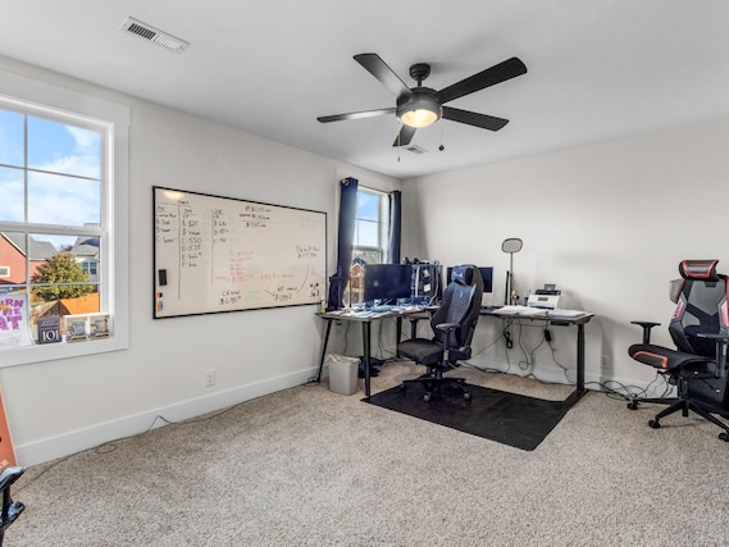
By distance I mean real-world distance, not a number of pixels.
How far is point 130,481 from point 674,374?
375cm

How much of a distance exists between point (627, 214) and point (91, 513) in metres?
4.60

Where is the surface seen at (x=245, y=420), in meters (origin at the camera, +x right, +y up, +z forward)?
(-0.93, -1.15, 3.16)

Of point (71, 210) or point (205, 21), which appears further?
point (71, 210)

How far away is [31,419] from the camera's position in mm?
2466

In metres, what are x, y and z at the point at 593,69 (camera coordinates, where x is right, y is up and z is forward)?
(1.42, 1.27, 2.55)

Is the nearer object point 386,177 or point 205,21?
point 205,21

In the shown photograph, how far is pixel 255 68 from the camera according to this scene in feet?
8.24

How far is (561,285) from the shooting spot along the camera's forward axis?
427cm

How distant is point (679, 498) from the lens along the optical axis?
212 cm

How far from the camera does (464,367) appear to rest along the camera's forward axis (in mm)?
4854

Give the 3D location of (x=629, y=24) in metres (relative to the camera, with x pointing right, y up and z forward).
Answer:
(1.35, 1.26, 2.09)

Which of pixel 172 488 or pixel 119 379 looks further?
pixel 119 379

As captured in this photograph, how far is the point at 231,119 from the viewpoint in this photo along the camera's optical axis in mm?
3338

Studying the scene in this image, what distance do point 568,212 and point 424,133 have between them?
176 centimetres

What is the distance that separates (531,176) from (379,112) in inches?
102

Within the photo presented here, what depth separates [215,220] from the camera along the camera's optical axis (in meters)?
3.37

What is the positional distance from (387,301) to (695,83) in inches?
126

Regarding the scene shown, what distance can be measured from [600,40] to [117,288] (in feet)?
11.0

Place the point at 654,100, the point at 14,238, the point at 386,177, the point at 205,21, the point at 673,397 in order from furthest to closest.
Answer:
the point at 386,177 > the point at 673,397 > the point at 654,100 > the point at 14,238 > the point at 205,21

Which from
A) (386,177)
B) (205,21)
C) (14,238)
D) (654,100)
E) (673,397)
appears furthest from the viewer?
(386,177)

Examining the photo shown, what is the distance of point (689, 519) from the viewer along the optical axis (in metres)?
1.96

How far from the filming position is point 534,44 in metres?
2.25
